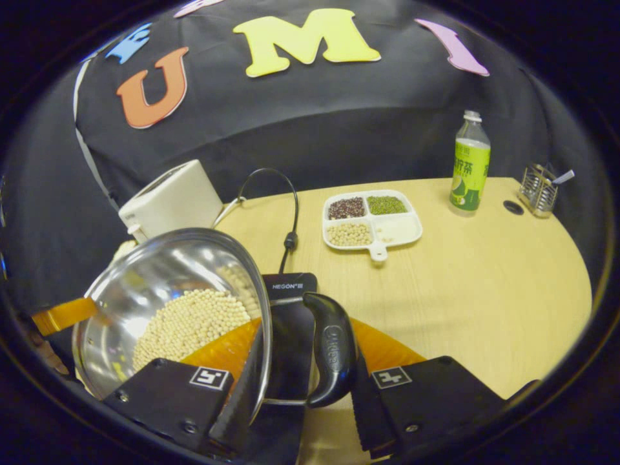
The distance from the black induction cooktop seen at (x=289, y=310) to the green-labelled bottle seen at (x=470, y=165) is thirty-five centimetres.
The distance from the spot at pixel (x=356, y=227) to the spot at pixel (x=258, y=254) is seventeen centimetres.
The distance from the spot at pixel (x=442, y=170) to the spot at pixel (x=391, y=179) is eighteen centimetres.
